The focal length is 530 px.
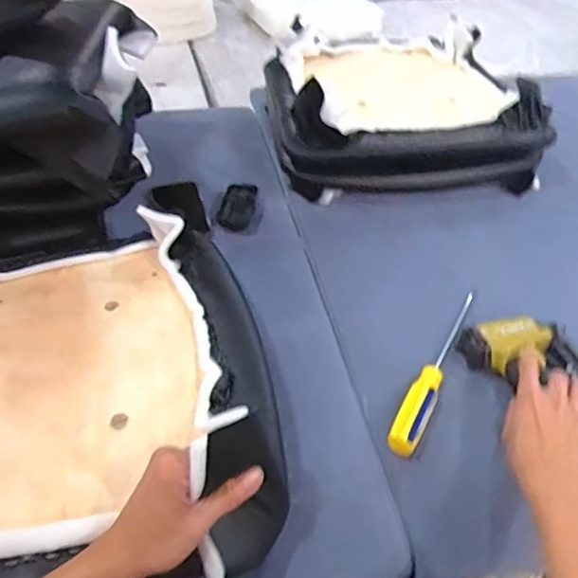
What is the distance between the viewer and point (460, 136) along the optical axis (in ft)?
2.970

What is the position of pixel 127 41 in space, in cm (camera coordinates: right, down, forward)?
(-27.6, -42.4, 90.1)

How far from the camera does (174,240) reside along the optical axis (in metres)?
0.715

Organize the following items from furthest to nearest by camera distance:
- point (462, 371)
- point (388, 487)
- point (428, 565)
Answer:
1. point (462, 371)
2. point (388, 487)
3. point (428, 565)

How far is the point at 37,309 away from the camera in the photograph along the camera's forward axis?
0.665 meters

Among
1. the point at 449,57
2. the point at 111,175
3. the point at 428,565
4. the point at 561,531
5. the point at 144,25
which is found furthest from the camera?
the point at 449,57

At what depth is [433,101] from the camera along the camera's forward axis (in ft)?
3.209

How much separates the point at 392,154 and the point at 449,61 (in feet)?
1.252

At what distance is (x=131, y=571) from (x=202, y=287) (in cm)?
36.4

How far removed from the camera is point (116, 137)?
26.53 inches

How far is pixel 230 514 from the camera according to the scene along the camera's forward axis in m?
0.444

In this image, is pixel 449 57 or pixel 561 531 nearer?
pixel 561 531

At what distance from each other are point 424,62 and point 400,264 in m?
0.548

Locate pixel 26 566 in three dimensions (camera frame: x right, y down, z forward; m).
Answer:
(-0.224, 0.236, 0.448)

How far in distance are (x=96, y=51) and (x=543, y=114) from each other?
29.10 inches

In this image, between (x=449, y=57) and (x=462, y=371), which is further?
(x=449, y=57)

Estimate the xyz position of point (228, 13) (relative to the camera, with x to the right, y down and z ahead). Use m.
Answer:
(-0.281, -1.286, 2.461)

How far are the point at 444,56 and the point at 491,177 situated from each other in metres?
0.348

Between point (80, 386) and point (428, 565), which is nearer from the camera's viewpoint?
point (428, 565)

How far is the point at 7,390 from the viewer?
58.1 cm

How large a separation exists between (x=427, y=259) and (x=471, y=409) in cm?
31.9

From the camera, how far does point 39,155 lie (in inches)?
32.28

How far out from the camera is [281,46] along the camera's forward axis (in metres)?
1.069
